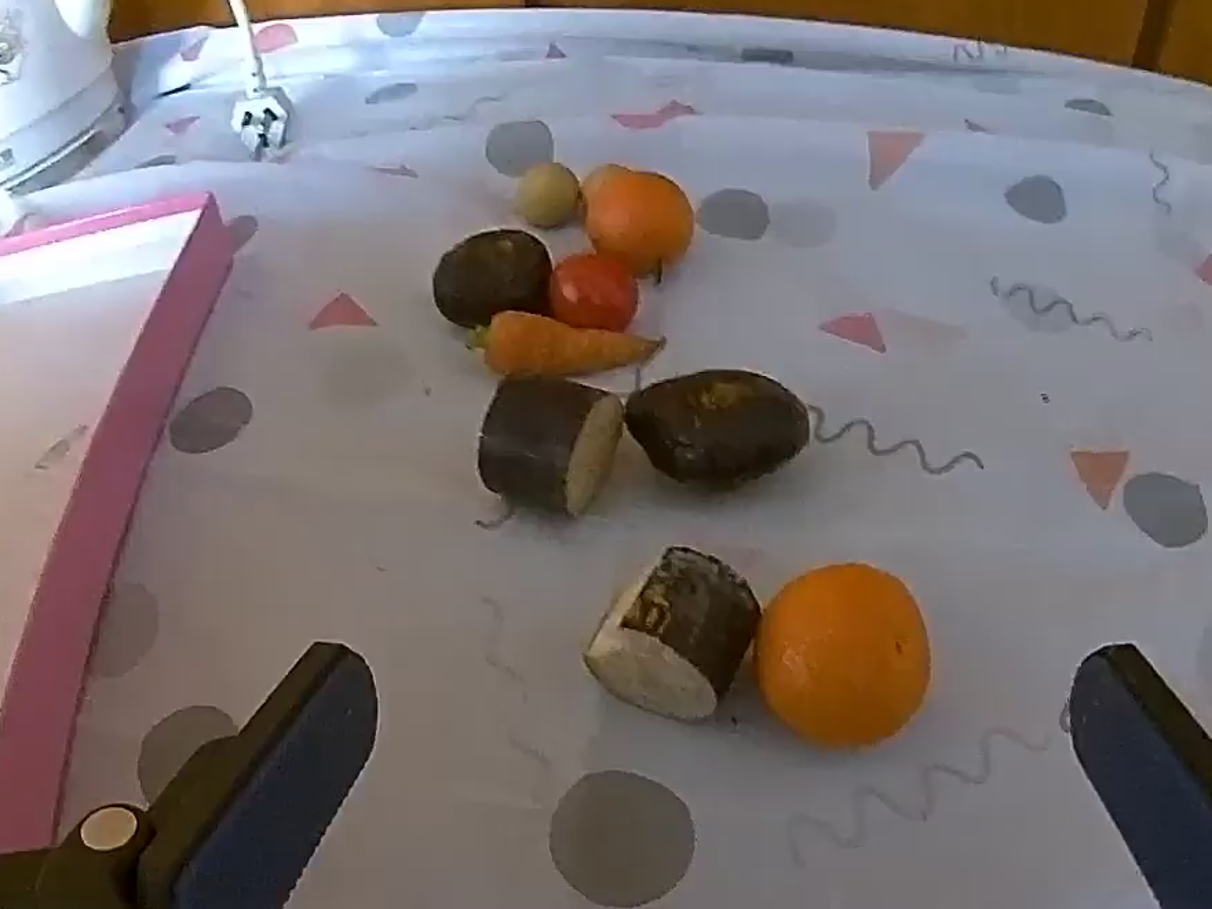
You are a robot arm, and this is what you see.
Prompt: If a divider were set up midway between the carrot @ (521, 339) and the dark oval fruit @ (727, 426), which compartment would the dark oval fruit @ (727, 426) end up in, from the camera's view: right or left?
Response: right

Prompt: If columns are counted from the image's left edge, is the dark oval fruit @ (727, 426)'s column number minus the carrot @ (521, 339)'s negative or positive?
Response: positive

